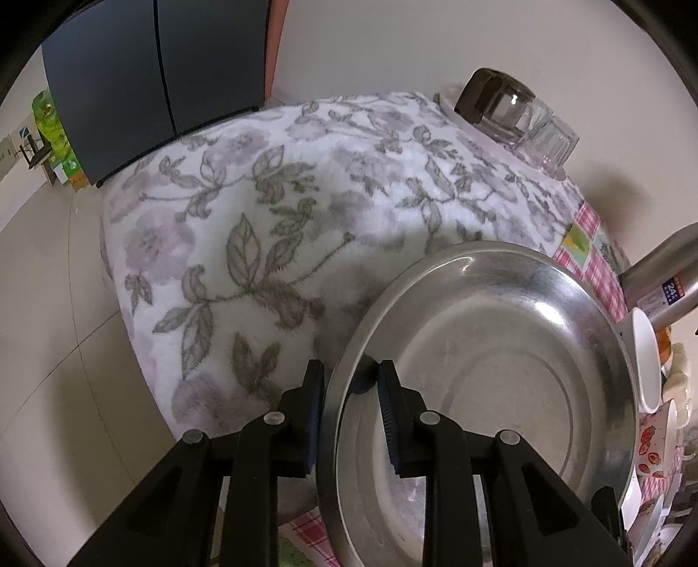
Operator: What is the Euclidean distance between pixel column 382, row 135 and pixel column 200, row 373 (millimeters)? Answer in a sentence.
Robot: The distance separating pixel column 382, row 135 and pixel column 200, row 373 is roughly 280 millimeters.
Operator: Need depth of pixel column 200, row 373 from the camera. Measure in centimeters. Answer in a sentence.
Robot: Along the camera's viewing axis, pixel column 200, row 373 is 13 centimeters out.
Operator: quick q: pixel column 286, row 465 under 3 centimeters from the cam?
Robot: No.
